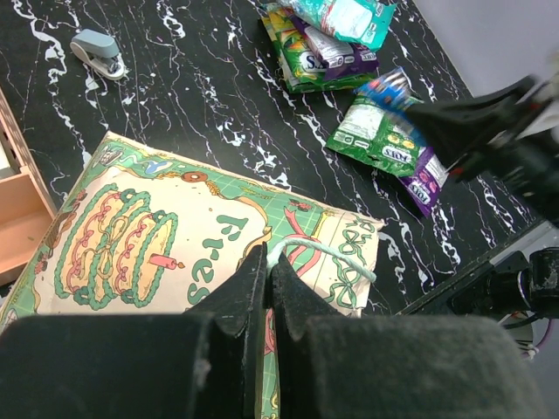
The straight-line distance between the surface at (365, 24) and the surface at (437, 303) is 41.6 cm.
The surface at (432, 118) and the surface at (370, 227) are 18.9 cm apart.
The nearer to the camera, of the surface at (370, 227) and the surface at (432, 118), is the surface at (370, 227).
